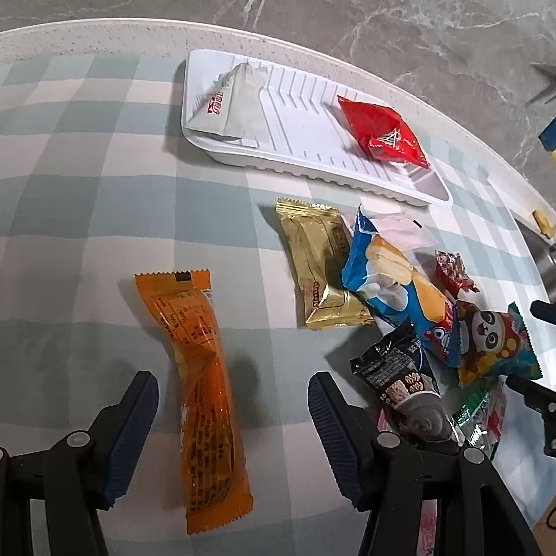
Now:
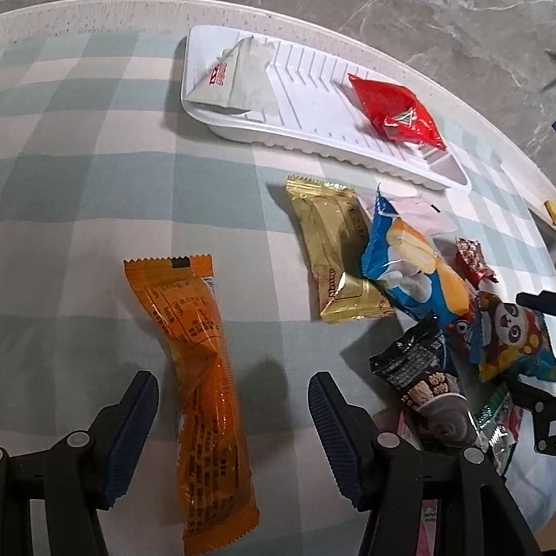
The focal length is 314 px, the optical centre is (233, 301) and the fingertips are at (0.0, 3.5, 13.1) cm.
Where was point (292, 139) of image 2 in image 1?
[282, 163]
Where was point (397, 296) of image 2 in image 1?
[376, 305]
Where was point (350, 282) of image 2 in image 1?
[332, 293]
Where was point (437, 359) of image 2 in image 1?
[412, 361]
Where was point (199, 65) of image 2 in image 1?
[198, 91]
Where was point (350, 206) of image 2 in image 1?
[334, 225]
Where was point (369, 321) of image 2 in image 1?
[350, 328]
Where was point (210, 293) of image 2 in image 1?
[208, 303]
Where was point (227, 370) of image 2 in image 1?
[224, 368]
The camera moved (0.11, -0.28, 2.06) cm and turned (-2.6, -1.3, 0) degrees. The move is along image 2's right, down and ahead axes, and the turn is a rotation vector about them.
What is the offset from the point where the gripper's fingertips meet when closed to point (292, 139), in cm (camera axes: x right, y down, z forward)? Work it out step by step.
Same point in image 1: (282, 163)
Lens distortion: too large to triangulate
Depth ≈ 18.2 cm
Right of the camera ≈ 3.8 cm
Down from the camera ≈ -10.5 cm
Offset = (right, down, depth) − fingertips = (3.8, -10.5, 18.2) − (0.0, 3.5, 13.1) = (3.8, -14.0, 5.1) cm
Would the fingertips close on that exact spot? no
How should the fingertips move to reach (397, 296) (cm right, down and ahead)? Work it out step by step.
Same point in image 1: (376, 305)
Lens distortion: too large to triangulate
Depth ≈ 15.8 cm
Right of the camera ≈ 9.2 cm
Down from the camera ≈ -0.3 cm
Offset = (right, down, depth) − fingertips = (9.2, -0.3, 15.8) − (0.0, 3.5, 13.1) = (9.2, -3.8, 2.7) cm
Would the fingertips close on that exact spot? no
